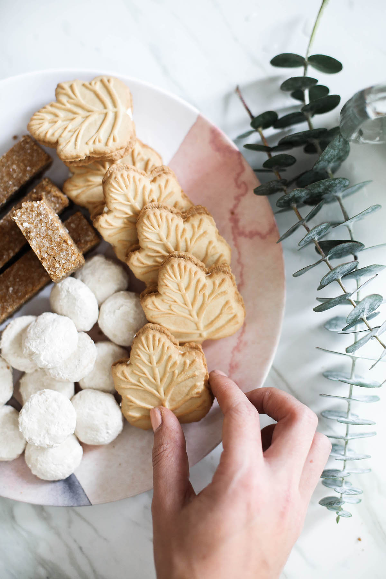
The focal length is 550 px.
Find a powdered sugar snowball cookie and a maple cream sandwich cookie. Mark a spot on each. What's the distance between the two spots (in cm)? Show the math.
Powdered sugar snowball cookie: pixel (54, 460), depth ≈ 31.7 cm
Maple cream sandwich cookie: pixel (162, 378), depth ≈ 31.2 cm
Difference in the image plane ≈ 7.8 cm
Depth difference = 31.7 − 31.2 = 0.5 cm
Total distance = √(difference in the image plane² + depth difference²) = √(7.8² + 0.5²) = 7.8 cm
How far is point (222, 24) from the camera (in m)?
0.346
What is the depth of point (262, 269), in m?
0.332
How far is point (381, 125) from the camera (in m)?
0.297
